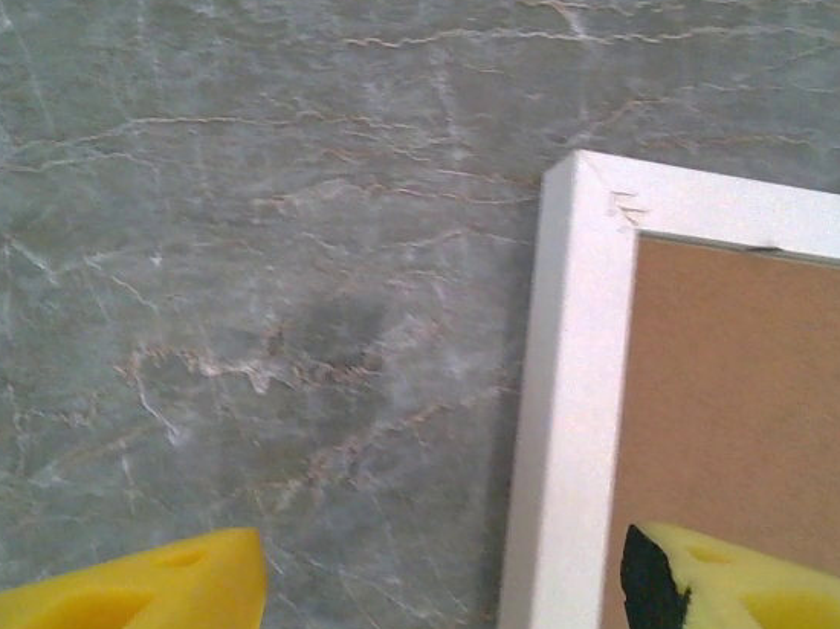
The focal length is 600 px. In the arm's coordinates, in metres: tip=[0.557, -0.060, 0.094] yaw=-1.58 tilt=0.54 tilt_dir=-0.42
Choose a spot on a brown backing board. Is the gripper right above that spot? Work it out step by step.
Brown backing board: at (776, 437)
Where the gripper would land: (384, 469)
Gap right in the image ≈ 0.114 m
Gap up in the image ≈ 0.005 m
Image right, in the arm's axes = (cos(yaw), sin(yaw)) = (cos(-1.58), sin(-1.58)) = (-0.009, -1.000)
Image up, in the arm's axes = (-sin(yaw), cos(yaw)) = (1.000, -0.009)
Move = gap right × image right + gap up × image up = 0.114 × (-0.009, -1.000) + 0.005 × (1.000, -0.009) = (0.004, -0.114) m
New position = tip + move = (0.557, -0.060) + (0.004, -0.114) = (0.561, -0.174) m
Distance to move = √(0.004² + (-0.114)²) = 0.114 m
Lined up (within 0.02 m)? 0.114 ≥ 0.02, so no
